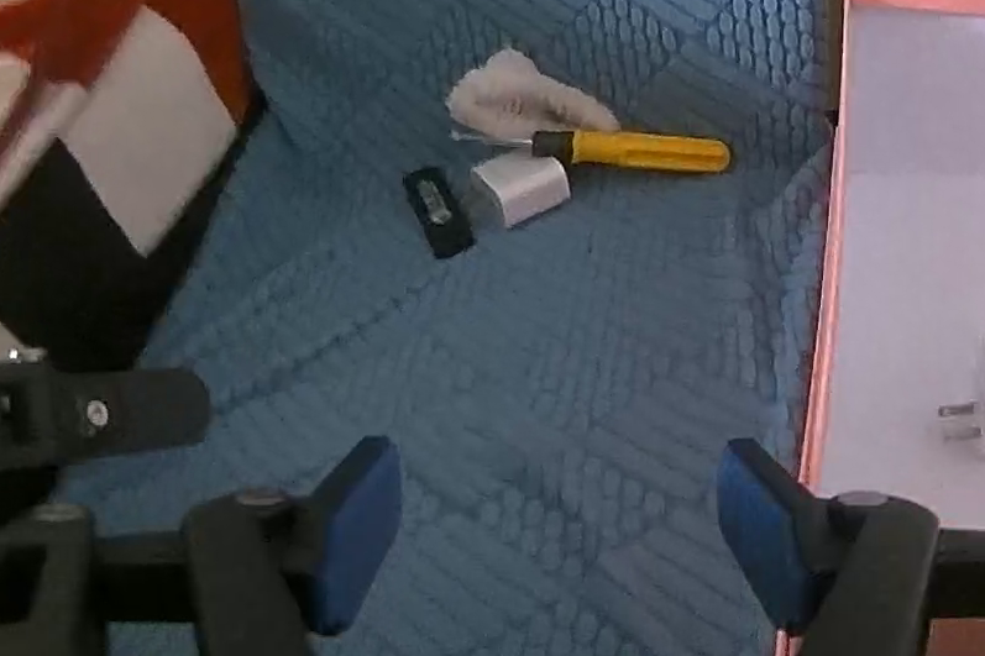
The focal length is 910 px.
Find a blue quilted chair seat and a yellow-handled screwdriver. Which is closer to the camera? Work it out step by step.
Blue quilted chair seat: at (544, 341), depth ~ 44.3 cm
Yellow-handled screwdriver: at (637, 150), depth ~ 51.8 cm
Depths: 44.3 < 51.8
Answer: blue quilted chair seat
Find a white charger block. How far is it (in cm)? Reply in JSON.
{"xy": [523, 187], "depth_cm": 51.3}
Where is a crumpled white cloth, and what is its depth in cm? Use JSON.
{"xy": [530, 98], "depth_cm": 51.4}
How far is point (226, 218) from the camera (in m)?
0.531
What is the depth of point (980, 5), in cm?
42.0
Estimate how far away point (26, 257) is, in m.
0.404
